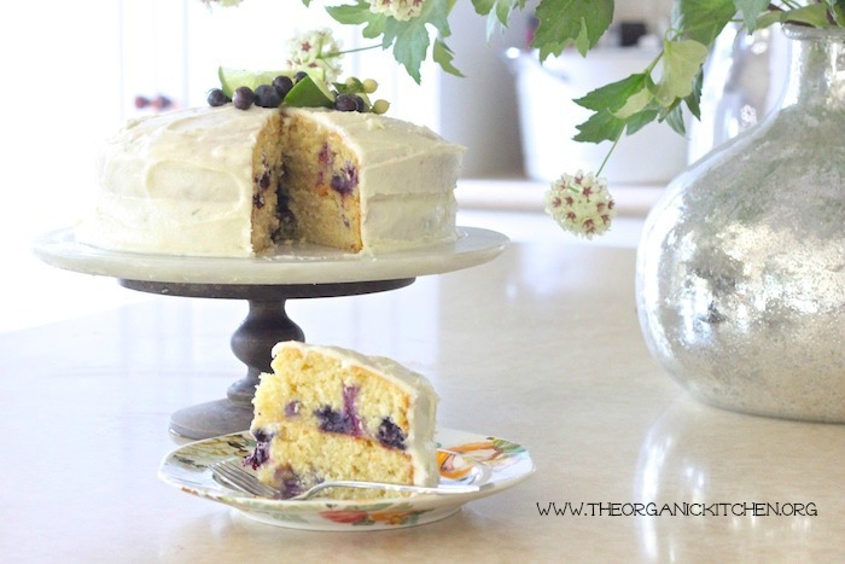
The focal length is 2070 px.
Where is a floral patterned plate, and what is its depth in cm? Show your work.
Location: (354, 512)
Edges: (169, 483), (531, 472)
Size in pixels = √((531 - 169)² + (483 - 472)²) = 362 px
Real size ≈ 19.4 cm
Distance = focal length · real size / size in pixels = 2070 · 19.4 / 362 = 110.9 cm
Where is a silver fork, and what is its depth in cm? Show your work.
Location: (264, 490)
Edges: (211, 471), (489, 486)
Size in pixels = √((489 - 211)² + (486 - 471)²) = 278 px
Real size ≈ 15.0 cm
Distance = focal length · real size / size in pixels = 2070 · 15.0 / 278 = 111.7 cm
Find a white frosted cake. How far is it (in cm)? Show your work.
Location: (272, 184)
Edges: (102, 187), (456, 176)
Size in pixels = √((456 - 102)² + (187 - 176)²) = 354 px
Real size ≈ 24.6 cm
Distance = focal length · real size / size in pixels = 2070 · 24.6 / 354 = 143.8 cm
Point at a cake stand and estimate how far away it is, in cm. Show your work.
Location: (262, 296)
Edges: (48, 263), (505, 245)
Size in pixels = √((505 - 48)² + (263 - 245)²) = 457 px
Real size ≈ 28.8 cm
Distance = focal length · real size / size in pixels = 2070 · 28.8 / 457 = 130.5 cm
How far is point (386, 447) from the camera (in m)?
1.099
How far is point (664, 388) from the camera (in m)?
1.463
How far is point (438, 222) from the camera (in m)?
1.463
